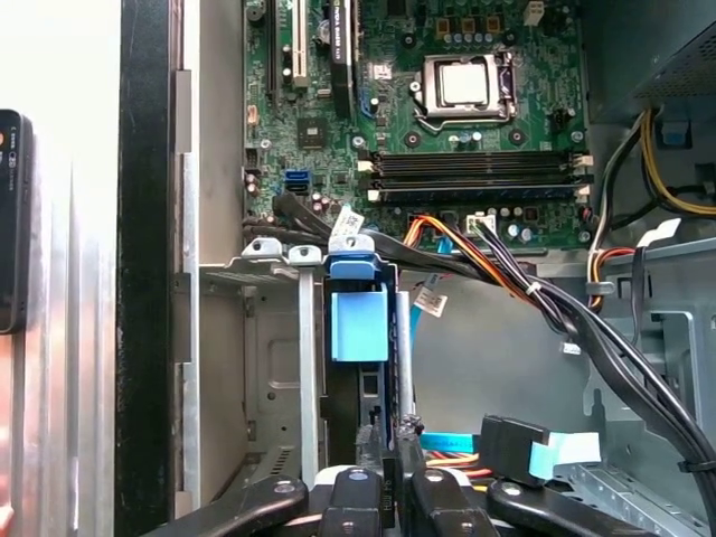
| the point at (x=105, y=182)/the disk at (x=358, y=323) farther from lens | The point at (x=105, y=182). |
